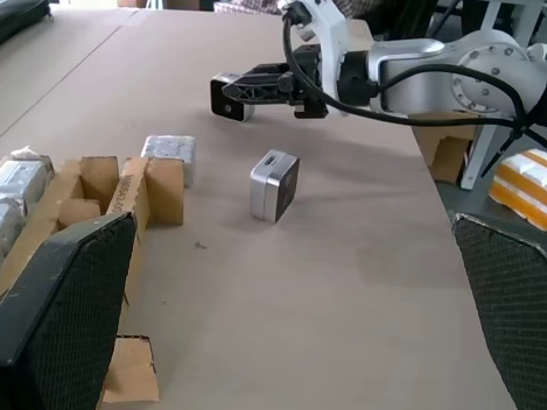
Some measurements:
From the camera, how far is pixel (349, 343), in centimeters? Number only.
24.5
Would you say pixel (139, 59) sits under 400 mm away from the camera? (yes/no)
No
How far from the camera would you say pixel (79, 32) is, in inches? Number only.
24.6
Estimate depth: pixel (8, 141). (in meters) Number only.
0.388
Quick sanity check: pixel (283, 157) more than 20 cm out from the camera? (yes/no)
Yes
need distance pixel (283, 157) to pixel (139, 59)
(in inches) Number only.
12.8
